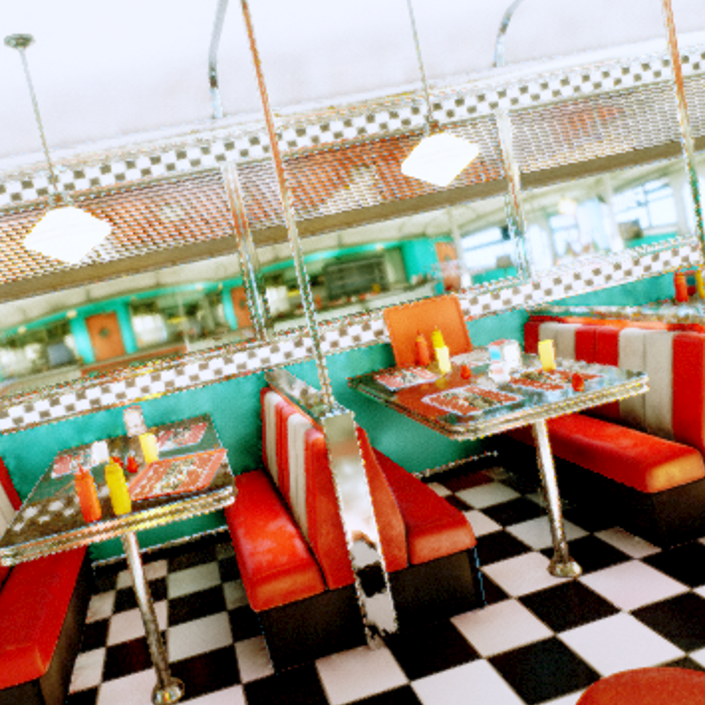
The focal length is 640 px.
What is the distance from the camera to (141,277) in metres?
4.09

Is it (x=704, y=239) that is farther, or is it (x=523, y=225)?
(x=523, y=225)

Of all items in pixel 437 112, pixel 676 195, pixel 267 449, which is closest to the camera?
pixel 267 449

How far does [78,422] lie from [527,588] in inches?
112

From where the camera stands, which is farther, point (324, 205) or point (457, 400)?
point (324, 205)

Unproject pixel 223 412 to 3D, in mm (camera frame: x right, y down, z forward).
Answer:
(-905, 405, 4293)

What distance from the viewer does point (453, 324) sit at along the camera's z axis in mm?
4626

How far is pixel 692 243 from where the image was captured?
205 inches

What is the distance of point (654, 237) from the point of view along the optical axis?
5.18 m

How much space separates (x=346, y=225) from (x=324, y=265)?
311mm

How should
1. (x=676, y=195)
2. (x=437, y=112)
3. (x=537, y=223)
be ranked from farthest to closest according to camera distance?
(x=676, y=195) → (x=537, y=223) → (x=437, y=112)

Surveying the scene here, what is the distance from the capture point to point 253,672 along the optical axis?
2.91 m

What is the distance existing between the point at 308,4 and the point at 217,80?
0.81 meters

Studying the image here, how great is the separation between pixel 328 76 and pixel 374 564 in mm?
3057

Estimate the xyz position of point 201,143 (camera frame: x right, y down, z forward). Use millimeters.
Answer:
(-1010, -1381, 4064)

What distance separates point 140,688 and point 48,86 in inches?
129

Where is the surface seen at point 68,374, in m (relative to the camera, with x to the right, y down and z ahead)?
(-1.89, 0.14, 4.00)

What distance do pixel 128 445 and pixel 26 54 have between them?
7.36ft

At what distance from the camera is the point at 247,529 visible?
3.34 m

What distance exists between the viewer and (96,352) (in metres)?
4.04

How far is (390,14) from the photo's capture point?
385 centimetres

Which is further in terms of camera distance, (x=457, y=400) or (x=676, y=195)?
(x=676, y=195)

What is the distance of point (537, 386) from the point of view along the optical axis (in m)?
3.35
